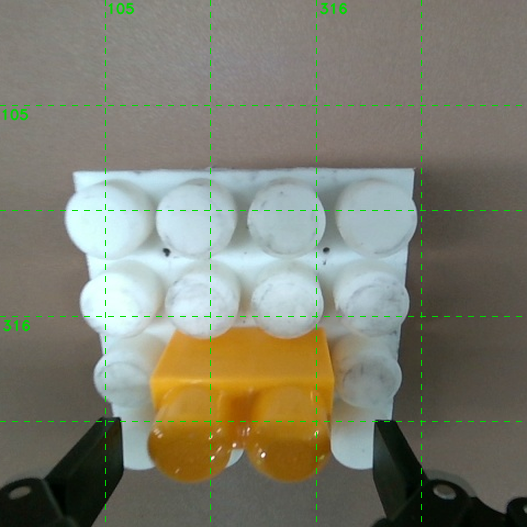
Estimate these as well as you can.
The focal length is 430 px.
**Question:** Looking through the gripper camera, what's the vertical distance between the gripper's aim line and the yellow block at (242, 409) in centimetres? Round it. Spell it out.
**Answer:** up two centimetres

